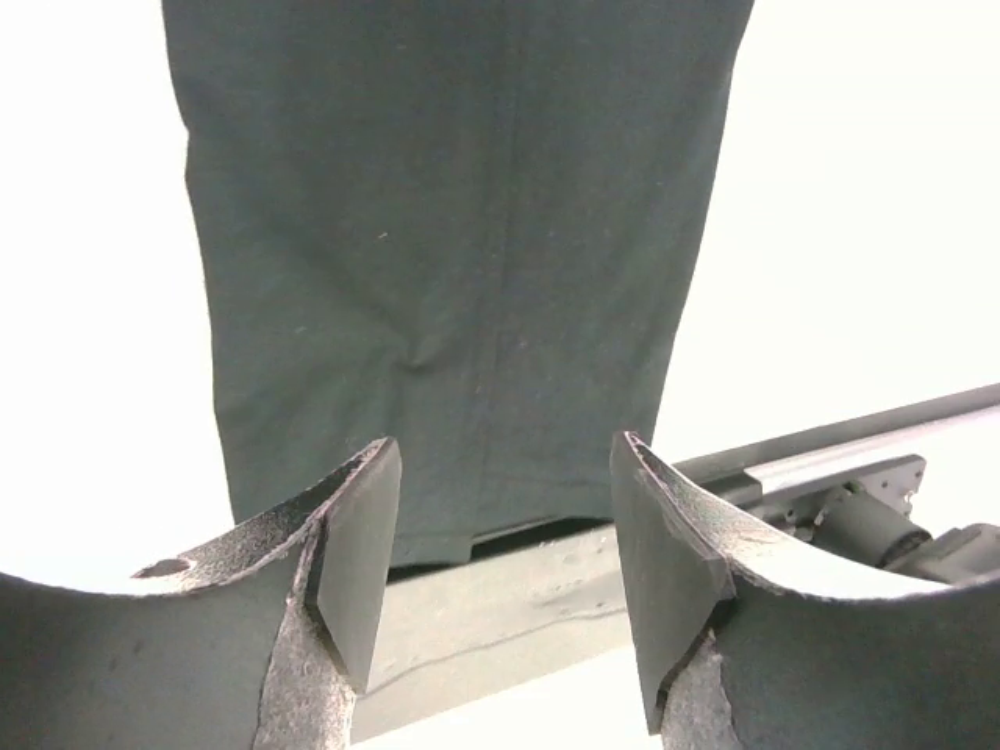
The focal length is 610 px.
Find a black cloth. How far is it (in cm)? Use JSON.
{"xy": [449, 196], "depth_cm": 27.8}
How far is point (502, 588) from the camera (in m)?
0.377
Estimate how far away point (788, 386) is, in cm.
41.9
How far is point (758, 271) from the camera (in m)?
0.369
